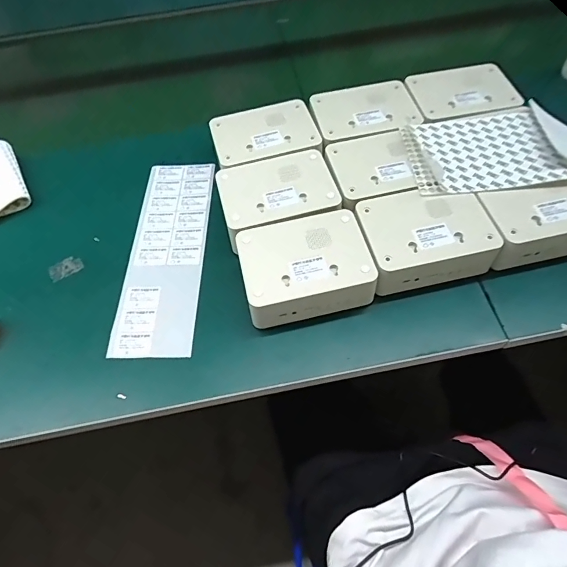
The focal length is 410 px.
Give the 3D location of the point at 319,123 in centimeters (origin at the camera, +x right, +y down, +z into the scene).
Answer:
(4.8, -21.2, 54.4)

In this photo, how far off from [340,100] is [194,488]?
0.91 metres

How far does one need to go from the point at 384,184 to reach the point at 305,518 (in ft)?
1.43

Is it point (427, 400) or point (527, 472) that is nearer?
point (527, 472)

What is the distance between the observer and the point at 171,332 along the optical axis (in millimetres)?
462

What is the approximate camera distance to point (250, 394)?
424 mm

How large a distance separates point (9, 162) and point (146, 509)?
2.642ft

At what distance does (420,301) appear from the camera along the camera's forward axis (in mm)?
478

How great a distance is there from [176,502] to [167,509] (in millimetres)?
25

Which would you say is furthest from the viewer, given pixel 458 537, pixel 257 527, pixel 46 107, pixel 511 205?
pixel 257 527

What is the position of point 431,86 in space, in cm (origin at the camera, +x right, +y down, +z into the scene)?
(21.0, -27.9, 58.1)

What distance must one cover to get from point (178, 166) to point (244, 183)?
14.9cm

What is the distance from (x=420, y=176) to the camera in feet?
1.60

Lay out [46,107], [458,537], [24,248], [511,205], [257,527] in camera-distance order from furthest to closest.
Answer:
[257,527] → [46,107] → [24,248] → [511,205] → [458,537]

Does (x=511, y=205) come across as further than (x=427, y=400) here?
No

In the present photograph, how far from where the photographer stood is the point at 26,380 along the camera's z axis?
446mm

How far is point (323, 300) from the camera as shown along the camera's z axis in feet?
1.41

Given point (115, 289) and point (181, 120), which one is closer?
point (115, 289)

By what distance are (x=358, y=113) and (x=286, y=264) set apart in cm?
25.6

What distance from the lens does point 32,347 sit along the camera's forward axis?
0.46m

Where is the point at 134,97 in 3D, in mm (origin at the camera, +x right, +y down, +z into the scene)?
(-228, -284, 627)

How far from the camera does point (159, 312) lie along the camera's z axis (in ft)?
1.55

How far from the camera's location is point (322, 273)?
43.1 cm
